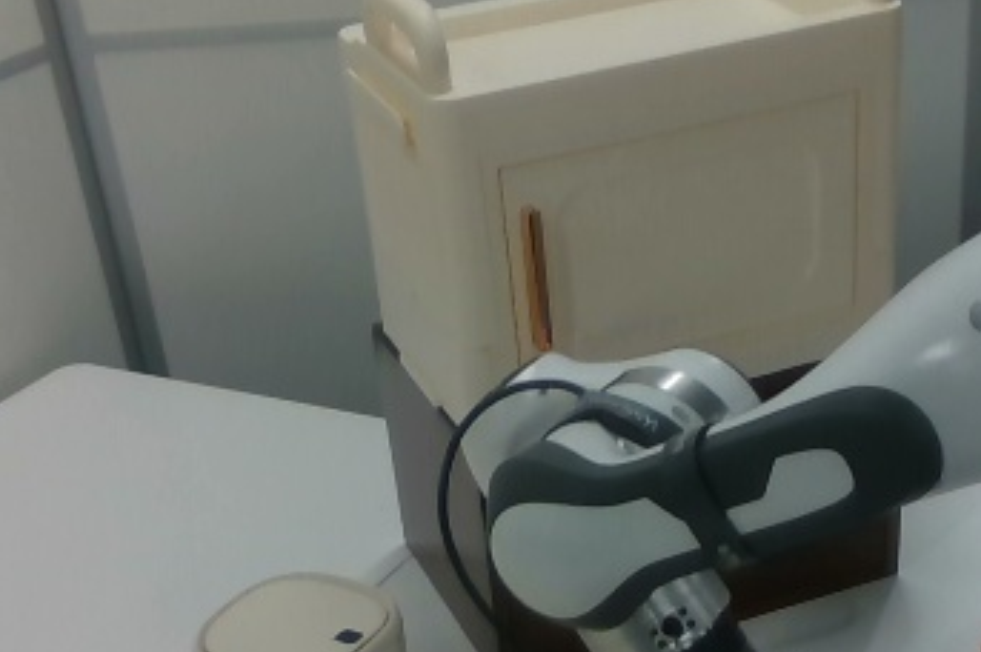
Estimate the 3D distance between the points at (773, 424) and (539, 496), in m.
0.134
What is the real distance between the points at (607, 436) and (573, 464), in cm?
3.1
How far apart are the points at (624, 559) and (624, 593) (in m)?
0.024
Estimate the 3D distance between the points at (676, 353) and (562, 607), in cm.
16.0
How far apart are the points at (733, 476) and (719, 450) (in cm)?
1.3
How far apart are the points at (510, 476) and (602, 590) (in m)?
0.073
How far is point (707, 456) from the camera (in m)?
0.789
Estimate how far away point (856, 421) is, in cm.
74.6
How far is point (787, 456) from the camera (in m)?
0.767
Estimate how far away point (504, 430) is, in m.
0.963
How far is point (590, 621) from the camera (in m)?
0.879
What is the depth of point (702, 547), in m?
0.815
